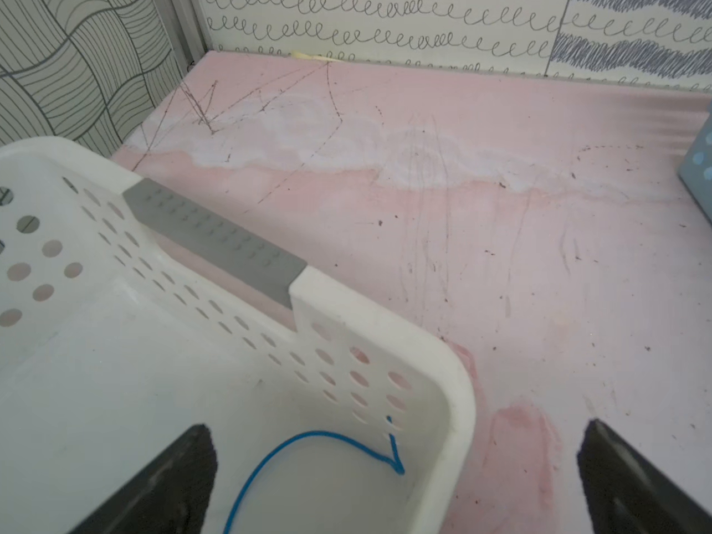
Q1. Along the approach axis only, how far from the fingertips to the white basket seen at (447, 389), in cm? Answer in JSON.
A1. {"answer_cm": 1.3}

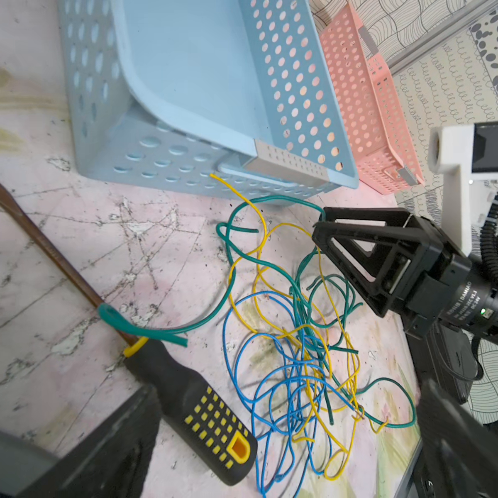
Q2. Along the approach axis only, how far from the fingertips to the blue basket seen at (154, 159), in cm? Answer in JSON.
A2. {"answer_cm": 9.7}

